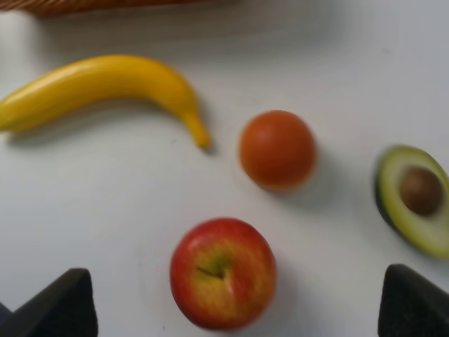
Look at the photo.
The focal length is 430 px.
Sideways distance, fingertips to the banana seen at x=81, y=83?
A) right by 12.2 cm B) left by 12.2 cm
B) left by 12.2 cm
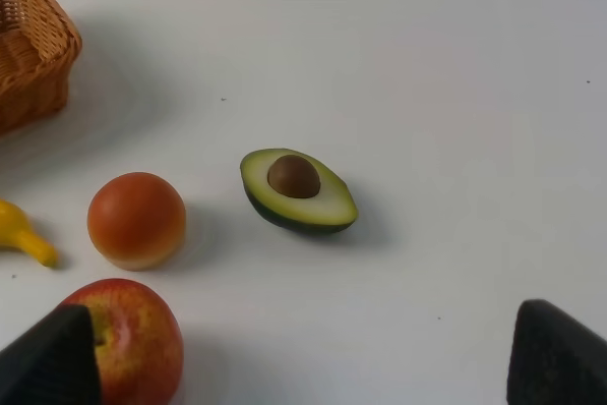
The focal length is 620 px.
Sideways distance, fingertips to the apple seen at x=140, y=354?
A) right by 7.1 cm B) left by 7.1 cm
B) left by 7.1 cm
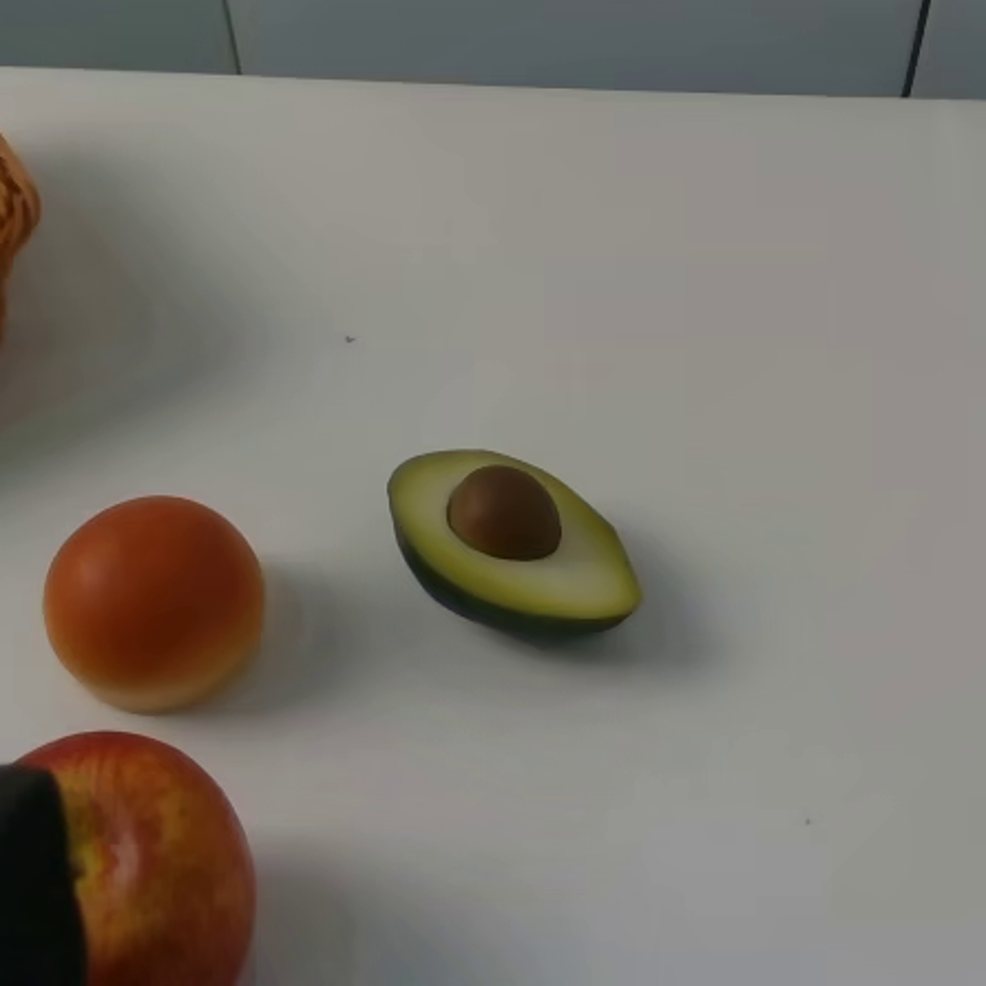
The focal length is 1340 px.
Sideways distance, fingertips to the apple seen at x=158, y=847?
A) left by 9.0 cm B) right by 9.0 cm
A) left by 9.0 cm
